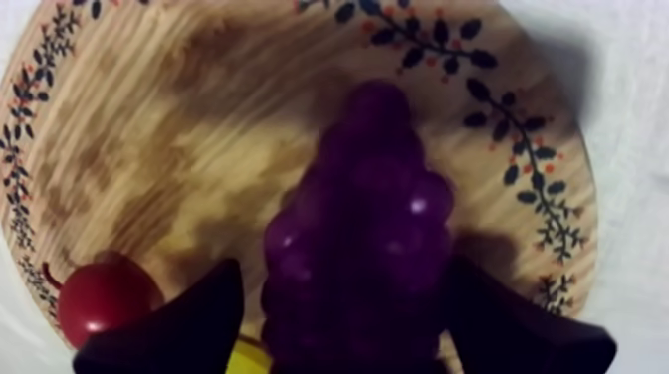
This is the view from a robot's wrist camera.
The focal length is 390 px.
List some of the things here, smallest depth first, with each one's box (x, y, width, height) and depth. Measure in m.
- round wooden plate: [0, 0, 596, 337], 0.147 m
- red cherry: [57, 256, 106, 92], 0.150 m

